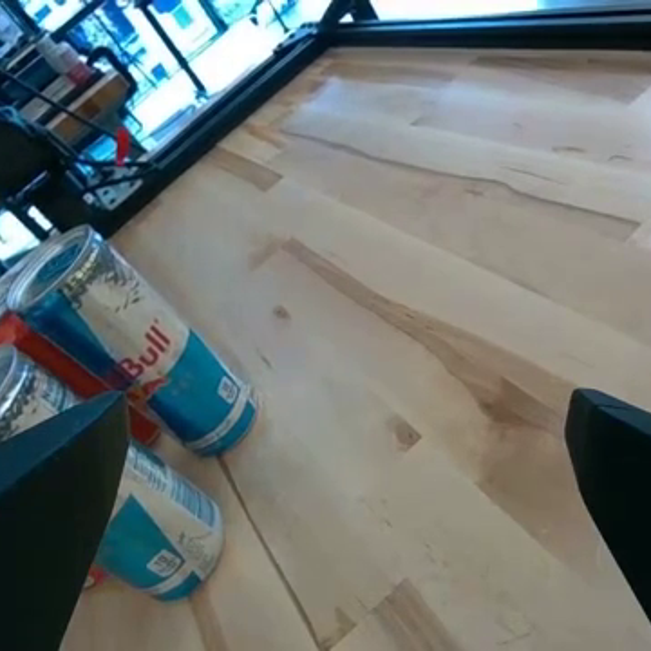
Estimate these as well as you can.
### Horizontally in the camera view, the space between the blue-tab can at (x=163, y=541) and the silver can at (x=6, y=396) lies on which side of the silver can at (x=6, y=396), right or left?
Right.

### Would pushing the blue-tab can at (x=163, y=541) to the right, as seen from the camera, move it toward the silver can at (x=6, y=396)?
No.

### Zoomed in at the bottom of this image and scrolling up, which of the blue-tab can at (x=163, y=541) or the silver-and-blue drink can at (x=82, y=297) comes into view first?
The blue-tab can.

